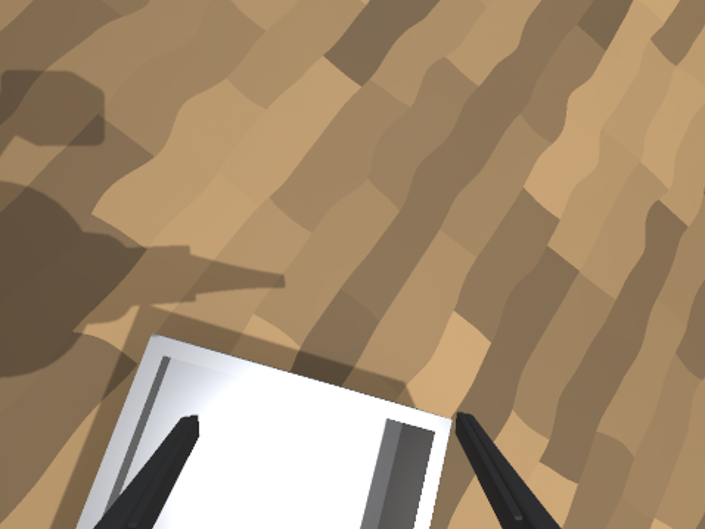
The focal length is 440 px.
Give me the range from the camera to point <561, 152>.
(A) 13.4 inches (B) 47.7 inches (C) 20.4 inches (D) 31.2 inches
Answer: (A) 13.4 inches
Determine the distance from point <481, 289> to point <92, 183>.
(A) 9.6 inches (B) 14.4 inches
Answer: (A) 9.6 inches
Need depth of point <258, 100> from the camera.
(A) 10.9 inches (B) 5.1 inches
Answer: (A) 10.9 inches
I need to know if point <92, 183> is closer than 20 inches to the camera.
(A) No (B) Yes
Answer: (B) Yes
